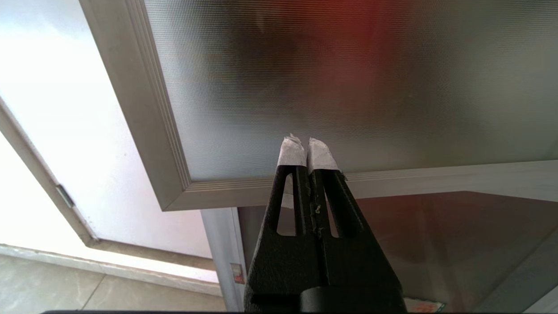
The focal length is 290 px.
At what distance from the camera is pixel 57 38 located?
23.49 inches

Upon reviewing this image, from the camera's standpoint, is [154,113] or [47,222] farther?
[47,222]

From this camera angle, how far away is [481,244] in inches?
16.67

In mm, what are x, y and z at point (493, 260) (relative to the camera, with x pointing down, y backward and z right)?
(158, -438, 329)

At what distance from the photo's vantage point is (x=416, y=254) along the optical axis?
0.47 meters

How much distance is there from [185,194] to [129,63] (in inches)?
4.52

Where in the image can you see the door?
[350, 82]

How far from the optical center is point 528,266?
43.1 cm

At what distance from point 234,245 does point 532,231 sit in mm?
472

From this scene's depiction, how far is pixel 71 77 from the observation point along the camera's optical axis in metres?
0.65

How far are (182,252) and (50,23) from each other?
0.78 metres

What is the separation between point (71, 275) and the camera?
1.20m

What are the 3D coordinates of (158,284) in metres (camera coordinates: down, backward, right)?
(0.518, -1.173, -0.494)

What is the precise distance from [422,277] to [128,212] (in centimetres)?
87.5

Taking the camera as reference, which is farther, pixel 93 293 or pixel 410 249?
pixel 93 293

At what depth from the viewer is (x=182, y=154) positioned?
21.5cm

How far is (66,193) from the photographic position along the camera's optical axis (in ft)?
3.11

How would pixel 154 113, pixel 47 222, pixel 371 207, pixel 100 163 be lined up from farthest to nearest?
pixel 47 222, pixel 100 163, pixel 371 207, pixel 154 113
